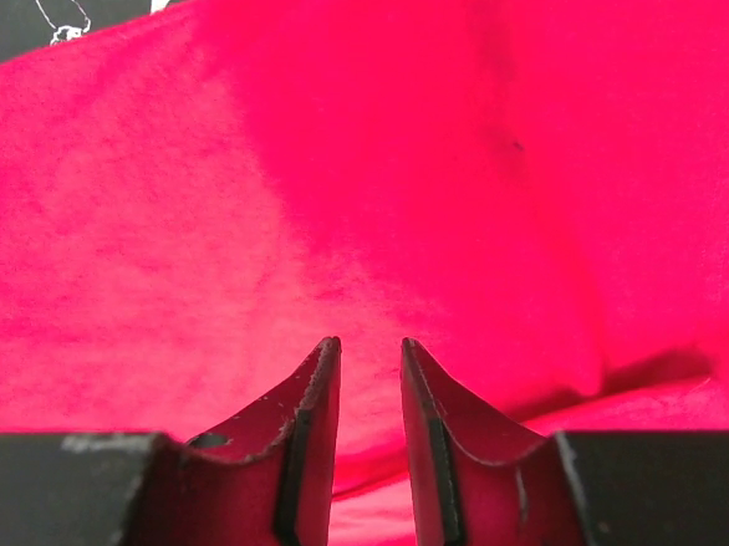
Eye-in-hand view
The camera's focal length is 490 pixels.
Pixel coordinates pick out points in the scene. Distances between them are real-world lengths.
Distance from pixel [168, 6] to pixel [647, 78]? No need to be exact.
Answer:
17 centimeters
Find the depth of pixel [647, 78]. No need to be exact.
Answer:
17 centimeters
In the actual world, pixel [57, 212] is how far from pixel [510, 95]? No need to be exact.
Answer:
20 centimeters
What's the depth to pixel [669, 332]? No need to be exact.
Answer:
20 centimeters
Guess how far pixel [168, 6] is from the lens. No need to be exact.
Answer:
18 centimeters
Estimate the camera's range to pixel [290, 475]. No need to be exact.
Answer:
7 centimeters
Please tell me the depth of pixel [510, 95] as seen from the camera. No need to be exact.
Answer:
17 centimeters
